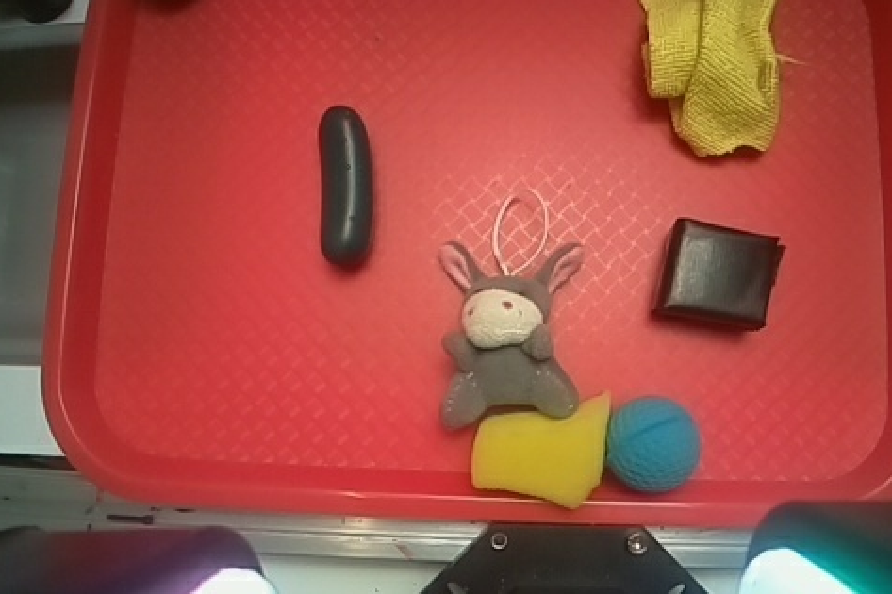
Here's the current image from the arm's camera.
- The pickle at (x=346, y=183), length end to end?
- It's about 0.076m long.
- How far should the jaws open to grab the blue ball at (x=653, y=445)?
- About 0.040m.
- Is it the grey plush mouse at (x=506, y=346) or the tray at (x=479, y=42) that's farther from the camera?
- I think the tray.
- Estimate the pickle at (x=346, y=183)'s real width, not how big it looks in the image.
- 0.023m wide.
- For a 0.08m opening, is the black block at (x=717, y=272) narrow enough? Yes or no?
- yes
